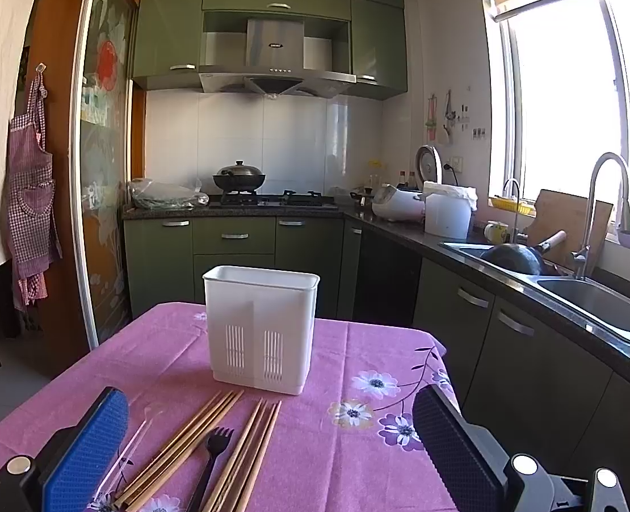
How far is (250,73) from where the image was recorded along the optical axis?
5.978ft

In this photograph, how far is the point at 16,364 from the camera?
1414 millimetres

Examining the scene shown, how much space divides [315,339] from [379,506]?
1.209ft

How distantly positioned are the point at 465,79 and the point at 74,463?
2.120m

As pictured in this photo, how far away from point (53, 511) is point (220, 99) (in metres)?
2.552

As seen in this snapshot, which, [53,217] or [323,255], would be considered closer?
[53,217]

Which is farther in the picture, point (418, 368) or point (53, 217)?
point (53, 217)

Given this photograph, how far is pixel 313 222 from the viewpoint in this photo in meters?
2.020

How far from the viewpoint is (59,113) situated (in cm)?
108.0

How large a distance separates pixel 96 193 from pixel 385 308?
1462mm

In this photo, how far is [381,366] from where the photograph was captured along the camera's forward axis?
1.783 feet

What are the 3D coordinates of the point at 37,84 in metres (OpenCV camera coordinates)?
(-1.138, -0.800, 1.018)

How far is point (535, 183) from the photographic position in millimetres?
1426

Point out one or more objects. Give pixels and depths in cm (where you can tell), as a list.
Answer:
- white slotted utensil holder (261, 330): 43.1 cm
- clear plastic spoon (130, 448)
- black plastic fork (207, 475): 29.3 cm

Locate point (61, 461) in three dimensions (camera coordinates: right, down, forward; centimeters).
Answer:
(-6.1, 5.0, 5.8)

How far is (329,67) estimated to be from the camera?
2.347m

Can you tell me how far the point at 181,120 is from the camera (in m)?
2.202

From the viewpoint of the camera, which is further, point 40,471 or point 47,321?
point 47,321
